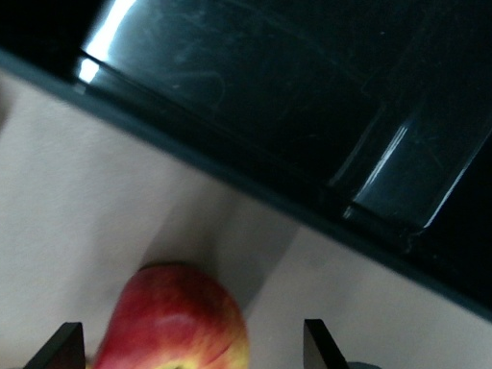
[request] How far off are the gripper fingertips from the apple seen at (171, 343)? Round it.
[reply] 1 inch
